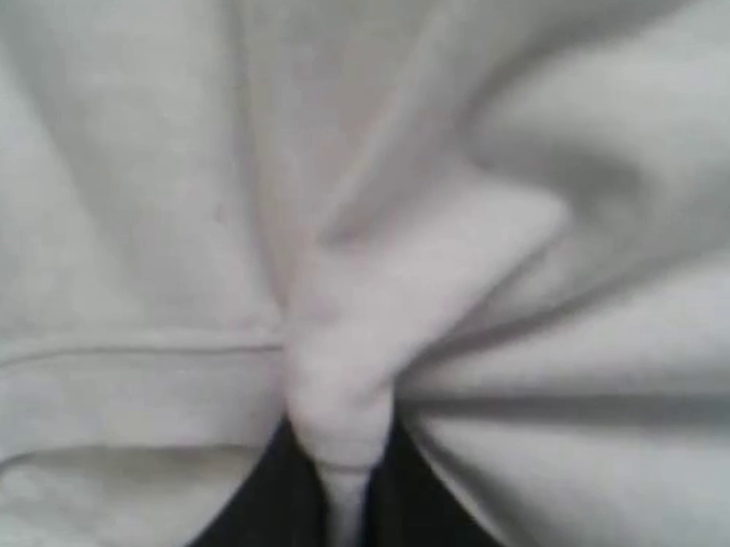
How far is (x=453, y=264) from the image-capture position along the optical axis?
0.103 metres

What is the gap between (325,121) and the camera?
0.347 ft

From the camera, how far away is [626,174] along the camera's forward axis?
9.8cm

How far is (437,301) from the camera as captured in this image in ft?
0.339

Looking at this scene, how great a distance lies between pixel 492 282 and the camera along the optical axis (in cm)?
10.4

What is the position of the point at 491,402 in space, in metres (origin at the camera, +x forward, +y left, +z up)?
(0.113, -0.020, -0.020)

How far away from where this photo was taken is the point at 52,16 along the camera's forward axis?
10.7 cm

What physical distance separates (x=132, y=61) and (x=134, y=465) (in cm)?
6.8

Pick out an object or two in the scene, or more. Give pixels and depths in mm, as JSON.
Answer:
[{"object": "T-shirt", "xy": [340, 382], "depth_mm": 104}]

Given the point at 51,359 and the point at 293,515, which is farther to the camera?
the point at 51,359

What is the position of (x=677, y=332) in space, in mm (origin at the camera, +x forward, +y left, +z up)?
(103, -44, -8)

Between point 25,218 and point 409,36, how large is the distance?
0.224ft

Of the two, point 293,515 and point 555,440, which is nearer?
point 293,515

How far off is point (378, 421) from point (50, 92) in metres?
0.072

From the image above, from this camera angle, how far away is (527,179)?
102 mm

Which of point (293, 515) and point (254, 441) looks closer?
point (293, 515)

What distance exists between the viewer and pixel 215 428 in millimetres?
118

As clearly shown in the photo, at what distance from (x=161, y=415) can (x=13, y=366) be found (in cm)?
2.7
